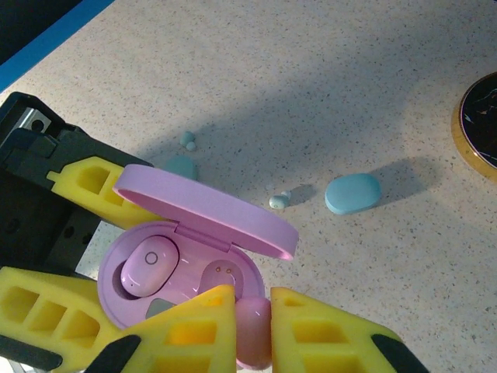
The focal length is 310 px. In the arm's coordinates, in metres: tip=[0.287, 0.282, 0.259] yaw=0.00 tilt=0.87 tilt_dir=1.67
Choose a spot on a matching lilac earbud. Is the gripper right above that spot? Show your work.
Matching lilac earbud: pixel (147, 264)
Where the gripper would land: (254, 302)
Offset right in the image: about -0.035 m
Offset up in the image: about 0.012 m
Image right, in the arm's axes = (cos(yaw), sin(yaw)) = (cos(0.00), sin(0.00)) = (1.000, 0.000)
Image up, in the arm's axes = (-sin(yaw), cos(yaw)) = (0.000, 1.000)
Move = offset right * image right + offset up * image up = -0.035 * (1.000, 0.000) + 0.012 * (0.000, 1.000) = (-0.035, 0.012) m
New position = tip + move = (0.287, 0.282) + (-0.035, 0.012) = (0.252, 0.294) m
Length of the move = sqrt((-0.035)^2 + 0.012^2) = 0.037 m
Lined up (within 0.02 m)? 0.037 >= 0.02, so no
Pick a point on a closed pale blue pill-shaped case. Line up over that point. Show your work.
Closed pale blue pill-shaped case: pixel (353, 193)
Where the gripper would land: (254, 302)
Offset right in the image: about 0.084 m
Offset up in the image: about 0.122 m
Image right, in the arm's axes = (cos(yaw), sin(yaw)) = (cos(0.00), sin(0.00)) = (1.000, 0.000)
Image up, in the arm's axes = (-sin(yaw), cos(yaw)) = (0.000, 1.000)
Move = offset right * image right + offset up * image up = 0.084 * (1.000, 0.000) + 0.122 * (0.000, 1.000) = (0.084, 0.122) m
New position = tip + move = (0.287, 0.282) + (0.084, 0.122) = (0.371, 0.404) m
Length of the move = sqrt(0.084^2 + 0.122^2) = 0.148 m
Lined up before the move (within 0.02 m)? 0.148 >= 0.02, so no
